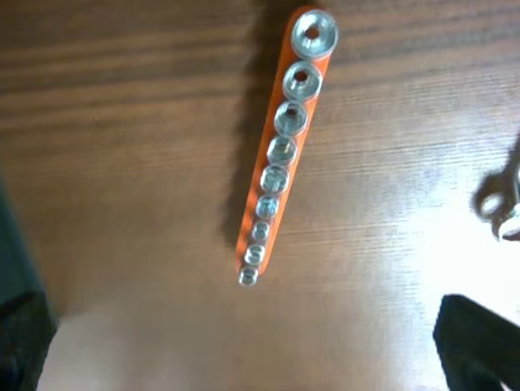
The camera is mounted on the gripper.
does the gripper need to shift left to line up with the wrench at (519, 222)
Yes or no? no
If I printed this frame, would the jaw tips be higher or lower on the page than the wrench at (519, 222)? lower
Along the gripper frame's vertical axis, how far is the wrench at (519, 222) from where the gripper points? down by 2.5cm
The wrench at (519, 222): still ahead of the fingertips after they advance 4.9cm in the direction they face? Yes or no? yes
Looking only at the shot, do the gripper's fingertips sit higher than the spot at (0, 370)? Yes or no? yes
